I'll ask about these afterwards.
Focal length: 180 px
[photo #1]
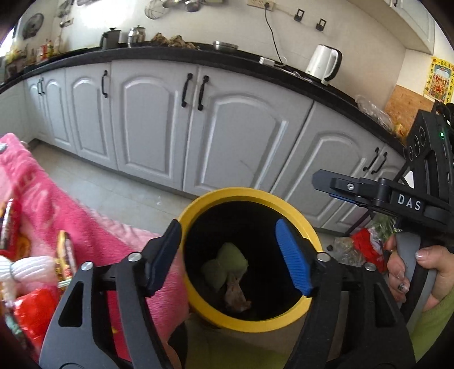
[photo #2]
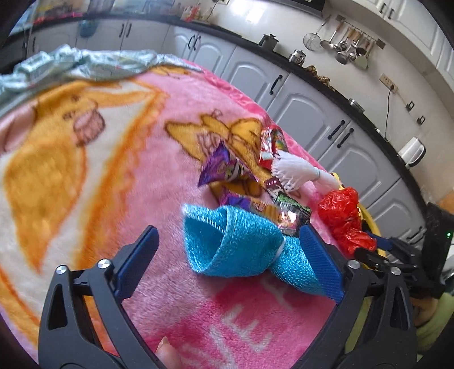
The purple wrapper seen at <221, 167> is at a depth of 18 cm.
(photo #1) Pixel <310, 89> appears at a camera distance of 45 cm.
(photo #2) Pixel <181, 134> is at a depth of 23 cm.
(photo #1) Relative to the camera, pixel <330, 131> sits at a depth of 54 cm.
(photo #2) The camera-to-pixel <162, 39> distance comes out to 113 cm.
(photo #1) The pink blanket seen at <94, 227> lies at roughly 17 cm from the camera.
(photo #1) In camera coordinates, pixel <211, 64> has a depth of 46 cm.
